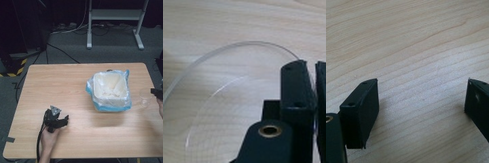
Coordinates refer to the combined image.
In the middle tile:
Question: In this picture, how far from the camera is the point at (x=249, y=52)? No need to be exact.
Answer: The camera is 10in from the point at (x=249, y=52).

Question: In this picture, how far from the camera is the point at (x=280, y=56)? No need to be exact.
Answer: The camera is 9in from the point at (x=280, y=56).

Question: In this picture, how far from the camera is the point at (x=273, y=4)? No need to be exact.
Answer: The camera is 10in from the point at (x=273, y=4).

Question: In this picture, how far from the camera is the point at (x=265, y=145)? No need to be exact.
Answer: The camera is 3in from the point at (x=265, y=145).

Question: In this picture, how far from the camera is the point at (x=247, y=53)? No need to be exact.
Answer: The camera is 10in from the point at (x=247, y=53).

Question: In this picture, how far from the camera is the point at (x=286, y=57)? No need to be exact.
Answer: The camera is 9in from the point at (x=286, y=57).

